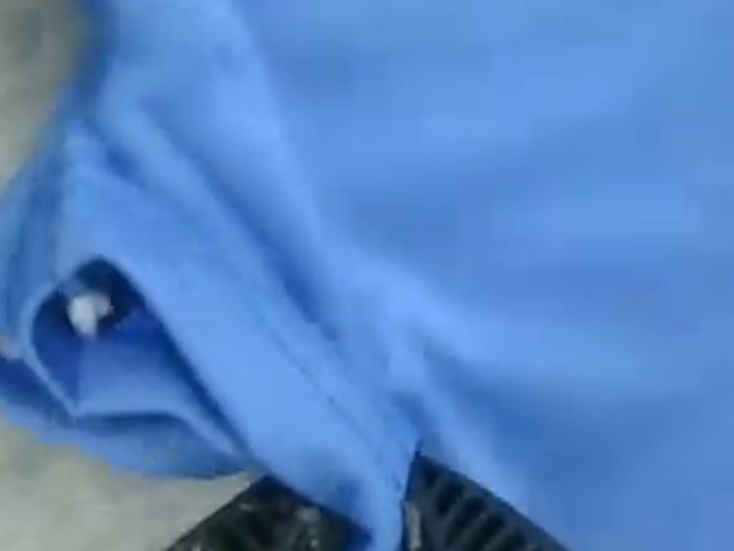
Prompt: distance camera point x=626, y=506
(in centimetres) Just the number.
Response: 17.0

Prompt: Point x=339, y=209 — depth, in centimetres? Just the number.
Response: 14.6

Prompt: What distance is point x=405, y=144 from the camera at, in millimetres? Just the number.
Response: 147

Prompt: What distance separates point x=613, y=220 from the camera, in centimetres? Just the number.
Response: 15.8

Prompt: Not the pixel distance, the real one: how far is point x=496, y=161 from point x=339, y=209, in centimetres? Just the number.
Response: 2.5

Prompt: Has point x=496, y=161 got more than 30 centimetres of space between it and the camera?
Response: no

